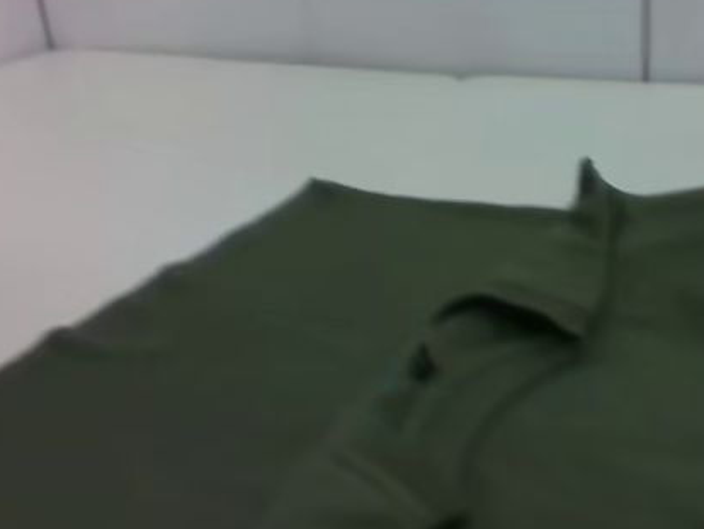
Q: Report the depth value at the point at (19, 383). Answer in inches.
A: 20.3
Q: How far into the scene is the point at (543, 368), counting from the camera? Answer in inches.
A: 18.2
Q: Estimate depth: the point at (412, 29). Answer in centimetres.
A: 104.7
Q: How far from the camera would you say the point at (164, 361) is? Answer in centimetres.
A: 51.9
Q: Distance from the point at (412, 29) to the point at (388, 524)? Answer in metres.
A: 0.755
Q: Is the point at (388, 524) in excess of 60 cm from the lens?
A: Nope
